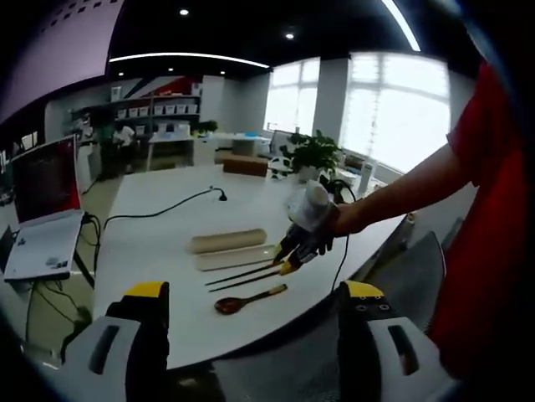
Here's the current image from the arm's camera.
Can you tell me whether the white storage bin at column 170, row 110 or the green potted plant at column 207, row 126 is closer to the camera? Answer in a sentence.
Between the white storage bin at column 170, row 110 and the green potted plant at column 207, row 126, the one closer to the camera is the green potted plant.
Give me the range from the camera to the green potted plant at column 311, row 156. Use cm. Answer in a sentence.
The green potted plant at column 311, row 156 is at a depth of 109.6 cm.
